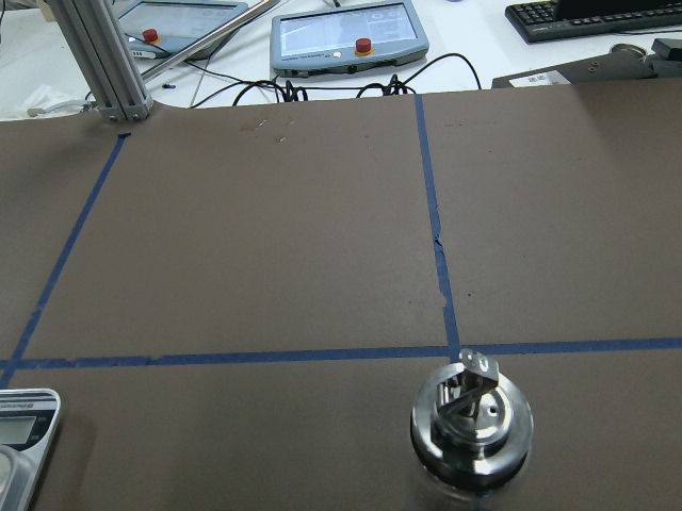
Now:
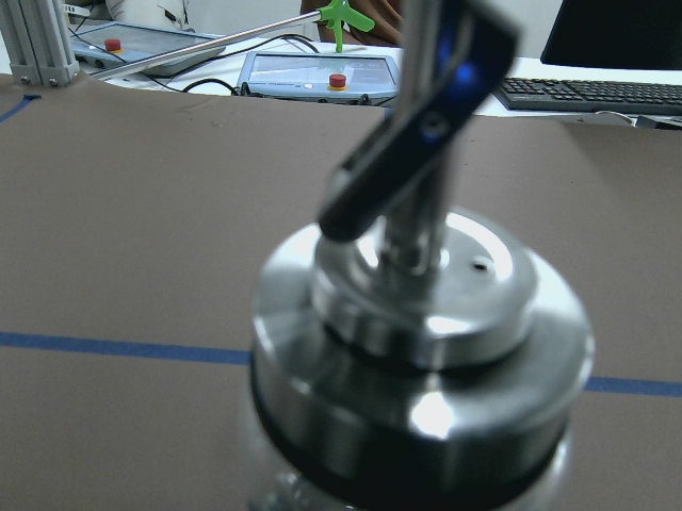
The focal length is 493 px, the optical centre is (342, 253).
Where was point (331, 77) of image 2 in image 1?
[357, 42]
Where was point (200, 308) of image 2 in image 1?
[313, 319]
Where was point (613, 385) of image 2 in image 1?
[597, 345]
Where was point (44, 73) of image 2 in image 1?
[127, 111]
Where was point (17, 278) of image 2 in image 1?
[186, 311]
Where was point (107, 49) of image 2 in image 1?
[146, 40]
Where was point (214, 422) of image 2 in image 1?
[343, 399]
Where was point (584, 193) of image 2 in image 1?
[588, 169]
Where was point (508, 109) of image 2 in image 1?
[529, 43]
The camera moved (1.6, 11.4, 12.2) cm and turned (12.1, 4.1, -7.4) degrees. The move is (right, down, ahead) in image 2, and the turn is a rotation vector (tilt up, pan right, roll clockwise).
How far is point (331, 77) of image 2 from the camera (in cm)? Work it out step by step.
In image 1: (357, 42)
Lens distortion: small
Corrected for the turn = (357, 42) rotated by (-12.1, -4.1, 7.4) degrees = (341, 158)
Parallax in y = 158 − 77 = 81 px
Pixels from centre = 158 − 253 = -95 px
Depth = (focal length × move down − pixels from centre × move ahead) ÷ parallax = (493 × 11.4 − (-95) × 12.2) ÷ 81 = (5620.2 − (-1159)) ÷ 81 = 6779.2 ÷ 81 = 83.7 cm
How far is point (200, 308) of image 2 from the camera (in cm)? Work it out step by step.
In image 1: (313, 319)
Lens distortion: small
Corrected for the turn = (313, 319) rotated by (-12.1, -4.1, 7.4) degrees = (259, 423)
Parallax in y = 423 − 308 = 115 px
Pixels from centre = 423 − 253 = 170 px
Depth = (focal length × move down − pixels from centre × move ahead) ÷ parallax = (493 × 11.4 − 170 × 12.2) ÷ 115 = (5620.2 − 2074) ÷ 115 = 3546.2 ÷ 115 = 30.8 cm
